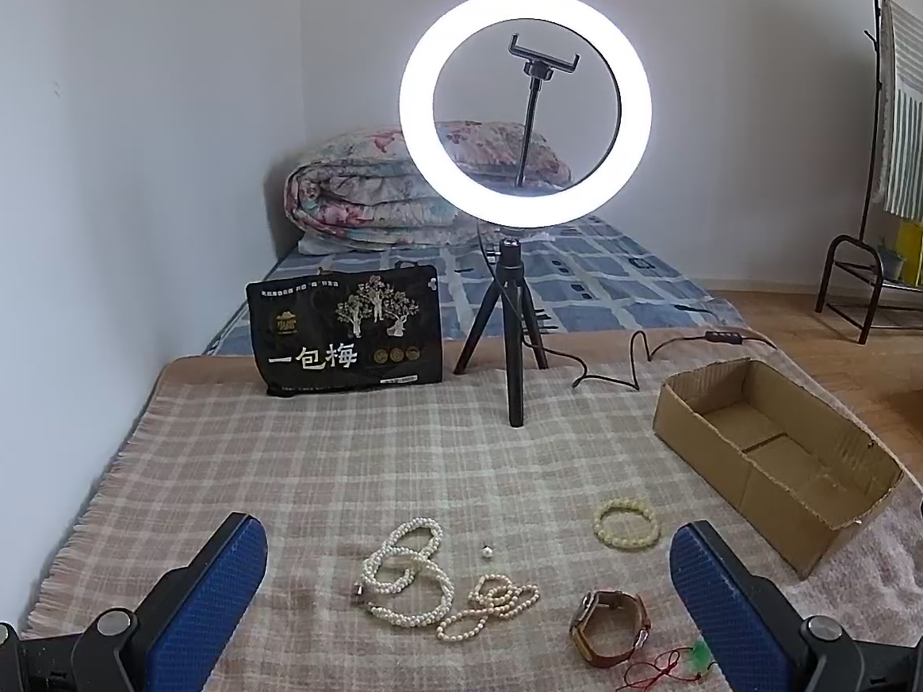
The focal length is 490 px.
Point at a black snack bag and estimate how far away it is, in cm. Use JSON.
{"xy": [331, 330], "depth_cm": 57.7}
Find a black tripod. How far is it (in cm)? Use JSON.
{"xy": [507, 288], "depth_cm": 54.1}
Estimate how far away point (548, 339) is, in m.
0.725
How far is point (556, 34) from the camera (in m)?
0.394
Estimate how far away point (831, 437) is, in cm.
43.5
